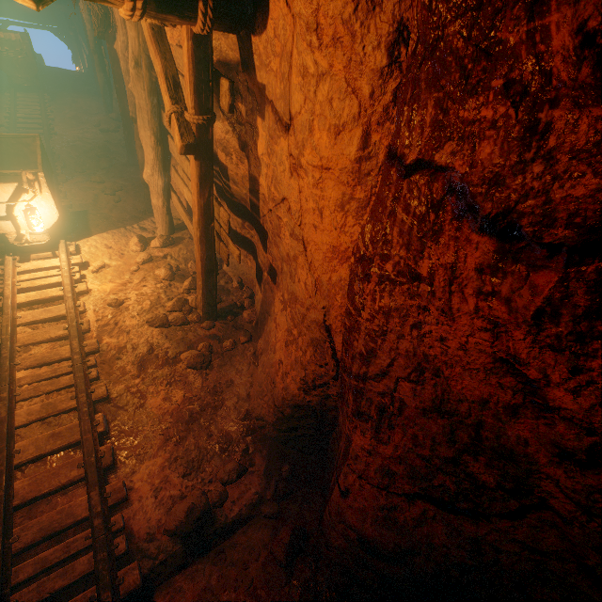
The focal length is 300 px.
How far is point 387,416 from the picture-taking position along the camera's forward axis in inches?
83.2

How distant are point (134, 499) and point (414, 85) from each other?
4.18 meters

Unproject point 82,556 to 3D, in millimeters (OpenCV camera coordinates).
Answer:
(-2018, 2356, 2777)

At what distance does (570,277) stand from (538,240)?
163 millimetres

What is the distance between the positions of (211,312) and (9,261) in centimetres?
337

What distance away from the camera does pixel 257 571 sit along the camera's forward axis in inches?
108

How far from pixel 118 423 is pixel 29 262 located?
11.2 feet

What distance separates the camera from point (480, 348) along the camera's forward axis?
1.48 meters

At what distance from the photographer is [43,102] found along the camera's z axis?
32.3ft

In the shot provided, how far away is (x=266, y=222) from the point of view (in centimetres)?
391

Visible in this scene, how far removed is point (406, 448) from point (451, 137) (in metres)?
1.90

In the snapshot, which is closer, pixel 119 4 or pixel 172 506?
pixel 119 4

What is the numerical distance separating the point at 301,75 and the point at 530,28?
1504mm

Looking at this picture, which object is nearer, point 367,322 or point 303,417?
point 367,322

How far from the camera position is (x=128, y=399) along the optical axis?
3.89 meters

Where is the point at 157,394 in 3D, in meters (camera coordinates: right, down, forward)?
(-1.88, 1.22, 3.94)

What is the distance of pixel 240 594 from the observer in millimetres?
2627

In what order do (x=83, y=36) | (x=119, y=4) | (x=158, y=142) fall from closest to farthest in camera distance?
1. (x=119, y=4)
2. (x=158, y=142)
3. (x=83, y=36)

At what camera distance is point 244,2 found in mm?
2270

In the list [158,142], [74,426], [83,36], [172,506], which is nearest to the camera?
[172,506]

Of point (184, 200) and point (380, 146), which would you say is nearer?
point (380, 146)

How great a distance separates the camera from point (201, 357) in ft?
14.0

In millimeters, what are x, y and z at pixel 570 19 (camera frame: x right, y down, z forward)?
(720, -753, 804)
